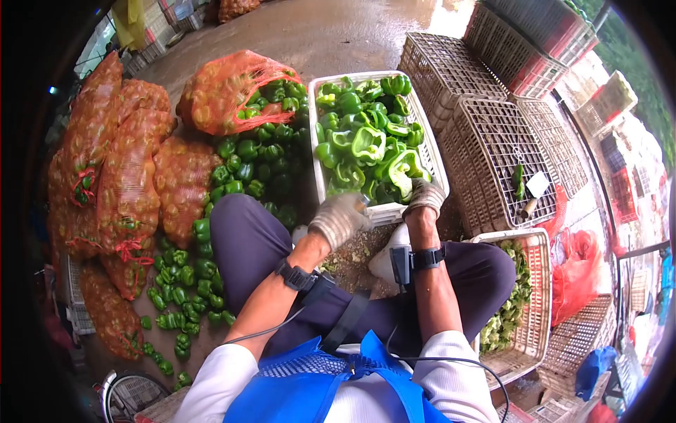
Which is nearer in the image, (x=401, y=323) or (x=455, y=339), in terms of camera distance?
(x=455, y=339)

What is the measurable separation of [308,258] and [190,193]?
673 millimetres

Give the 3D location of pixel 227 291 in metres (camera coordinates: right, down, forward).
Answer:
(-0.238, 0.133, 0.329)

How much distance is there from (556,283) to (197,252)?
1624 mm

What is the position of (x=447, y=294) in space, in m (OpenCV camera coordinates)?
(0.157, 0.132, 0.336)

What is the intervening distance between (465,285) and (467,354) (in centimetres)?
12.3

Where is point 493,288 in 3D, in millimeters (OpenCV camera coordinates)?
(235, 121, 307)

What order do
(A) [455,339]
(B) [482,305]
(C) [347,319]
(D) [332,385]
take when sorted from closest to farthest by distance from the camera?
(D) [332,385], (A) [455,339], (B) [482,305], (C) [347,319]

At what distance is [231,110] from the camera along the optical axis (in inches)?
22.20

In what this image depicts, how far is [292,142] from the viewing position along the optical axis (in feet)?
2.517

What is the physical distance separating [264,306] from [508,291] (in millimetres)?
428

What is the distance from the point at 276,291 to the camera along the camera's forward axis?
0.312 m

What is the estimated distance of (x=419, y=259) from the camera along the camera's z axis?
381 mm

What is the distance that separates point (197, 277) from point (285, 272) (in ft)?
2.224

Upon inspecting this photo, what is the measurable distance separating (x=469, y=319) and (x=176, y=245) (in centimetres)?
101.5

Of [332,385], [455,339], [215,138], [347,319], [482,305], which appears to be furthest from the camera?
[215,138]

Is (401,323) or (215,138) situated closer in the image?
(401,323)

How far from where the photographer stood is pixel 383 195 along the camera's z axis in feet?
1.955

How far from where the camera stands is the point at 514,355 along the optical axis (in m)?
0.571

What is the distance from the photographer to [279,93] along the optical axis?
29.59 inches

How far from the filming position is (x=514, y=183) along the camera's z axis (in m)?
0.558

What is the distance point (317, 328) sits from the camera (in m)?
0.377

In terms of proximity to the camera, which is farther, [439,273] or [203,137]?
[203,137]
